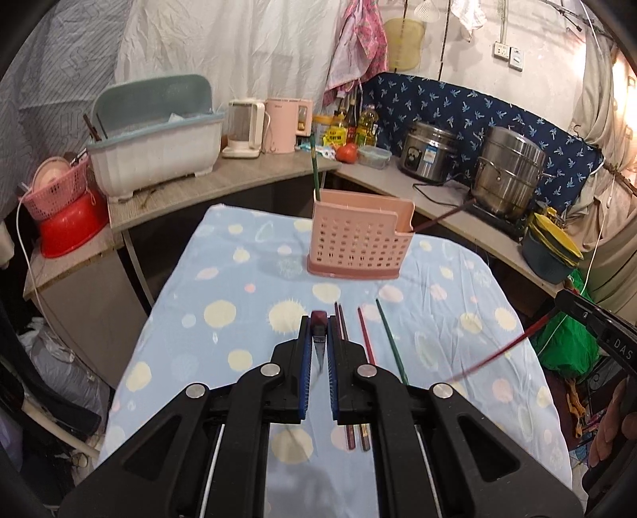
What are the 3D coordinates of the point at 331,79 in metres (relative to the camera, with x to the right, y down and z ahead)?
(0.067, -0.964, 1.065)

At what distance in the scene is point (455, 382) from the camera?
0.297 meters

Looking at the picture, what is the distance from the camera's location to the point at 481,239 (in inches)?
25.63

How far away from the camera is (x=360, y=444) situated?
22.5 centimetres

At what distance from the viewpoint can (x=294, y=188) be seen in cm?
106.9

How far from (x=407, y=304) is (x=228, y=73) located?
989mm

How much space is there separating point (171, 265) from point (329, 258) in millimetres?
640

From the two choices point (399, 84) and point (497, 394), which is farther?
point (399, 84)

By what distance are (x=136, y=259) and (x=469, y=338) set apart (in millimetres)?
780

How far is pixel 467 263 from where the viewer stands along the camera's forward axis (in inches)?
21.10

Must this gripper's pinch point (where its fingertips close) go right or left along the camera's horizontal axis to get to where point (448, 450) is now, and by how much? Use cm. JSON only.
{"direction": "right", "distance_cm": 3.1}

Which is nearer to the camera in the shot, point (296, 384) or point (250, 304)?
point (296, 384)

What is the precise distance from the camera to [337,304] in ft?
1.327

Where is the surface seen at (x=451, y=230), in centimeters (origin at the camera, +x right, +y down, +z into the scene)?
(42.2, -9.0, 69.8)

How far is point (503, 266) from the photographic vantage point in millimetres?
686

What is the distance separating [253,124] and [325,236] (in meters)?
0.602

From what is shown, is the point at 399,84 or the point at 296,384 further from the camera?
the point at 399,84

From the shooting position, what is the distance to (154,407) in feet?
0.682

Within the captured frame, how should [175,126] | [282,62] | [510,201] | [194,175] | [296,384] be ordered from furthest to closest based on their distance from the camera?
[282,62], [510,201], [194,175], [175,126], [296,384]

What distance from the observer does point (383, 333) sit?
0.366 metres

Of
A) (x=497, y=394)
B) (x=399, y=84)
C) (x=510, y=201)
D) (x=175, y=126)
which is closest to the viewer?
(x=497, y=394)

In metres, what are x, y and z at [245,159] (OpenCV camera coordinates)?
(-0.263, -0.354, 0.801)

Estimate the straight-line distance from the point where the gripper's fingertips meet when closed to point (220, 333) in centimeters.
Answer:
25.2

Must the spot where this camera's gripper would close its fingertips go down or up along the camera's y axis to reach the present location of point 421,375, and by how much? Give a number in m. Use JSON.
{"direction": "down", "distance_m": 0.137}

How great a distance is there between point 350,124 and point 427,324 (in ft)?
3.707

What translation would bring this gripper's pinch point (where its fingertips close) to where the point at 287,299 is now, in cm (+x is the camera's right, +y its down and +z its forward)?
(-5.2, 3.3, 27.0)

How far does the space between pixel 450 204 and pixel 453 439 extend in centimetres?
92.9
